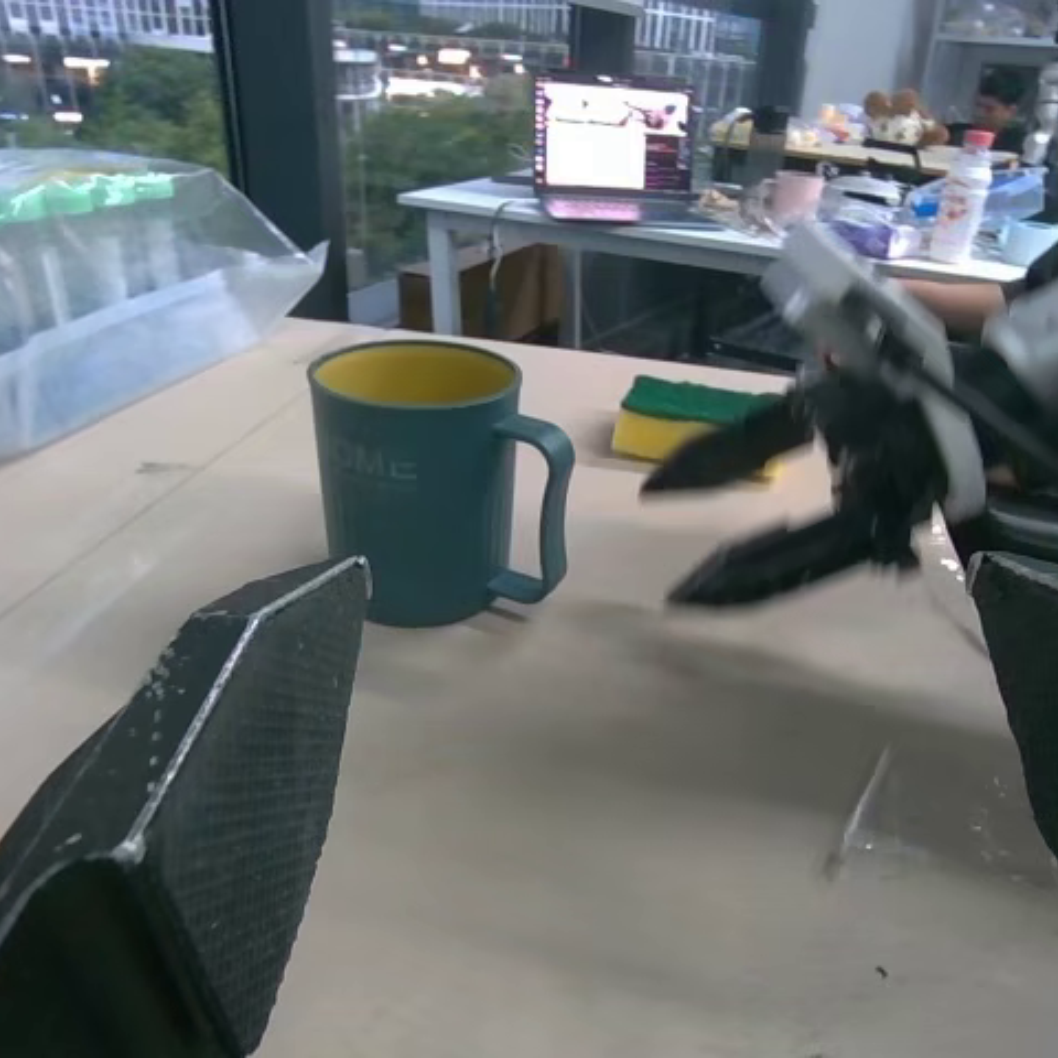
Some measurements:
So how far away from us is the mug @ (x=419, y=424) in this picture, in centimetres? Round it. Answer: 30 centimetres
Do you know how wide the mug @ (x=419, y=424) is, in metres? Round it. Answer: 0.09 metres
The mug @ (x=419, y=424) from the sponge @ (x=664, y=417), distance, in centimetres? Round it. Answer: 20 centimetres
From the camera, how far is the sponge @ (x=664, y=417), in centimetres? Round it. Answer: 48 centimetres
